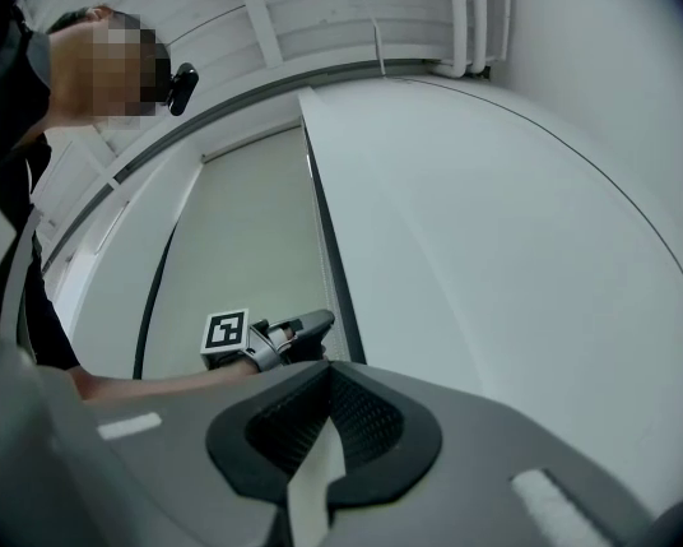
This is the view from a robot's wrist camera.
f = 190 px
I want to know how far pixel (395, 278) is from the camera. Measure in cm. 19.7 centimetres
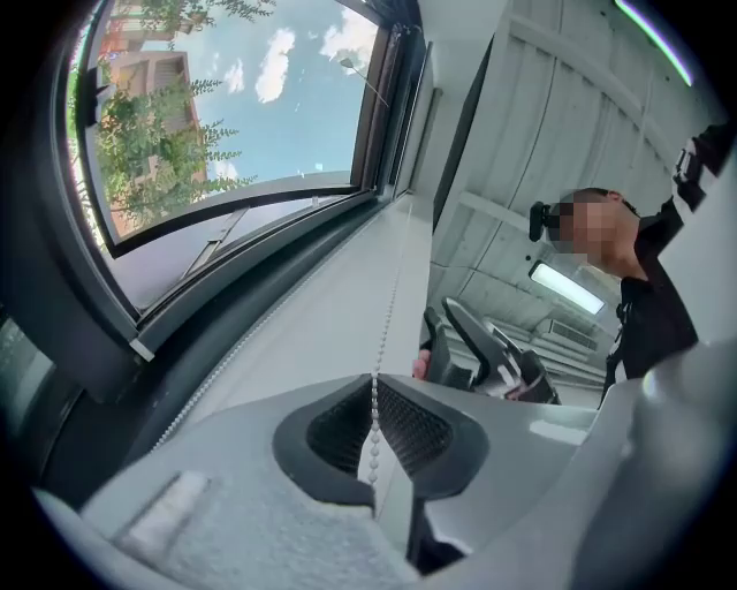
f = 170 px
I want to know how far pixel (445, 218) is from the camera. Measure in cm. 127.0 centimetres
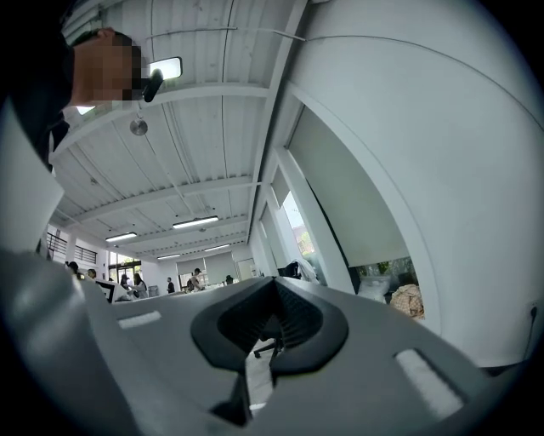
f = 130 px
I want to know how far pixel (252, 193) is from the camera. Measure in cm. 276.6 centimetres
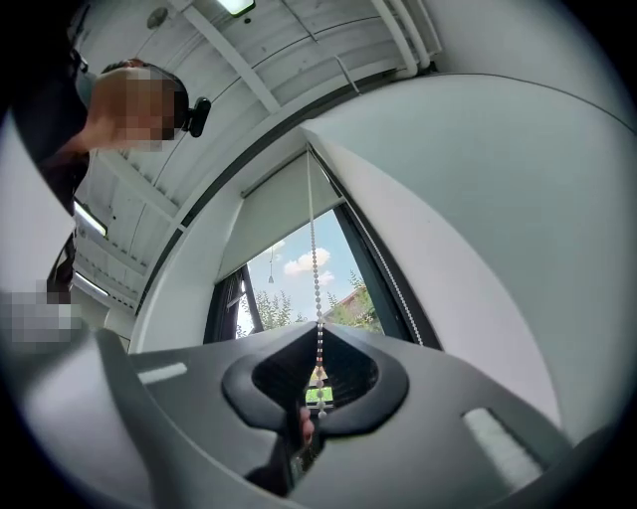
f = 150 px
I want to know how far pixel (206, 236) is from the camera. Measure in cm. 71.8 centimetres
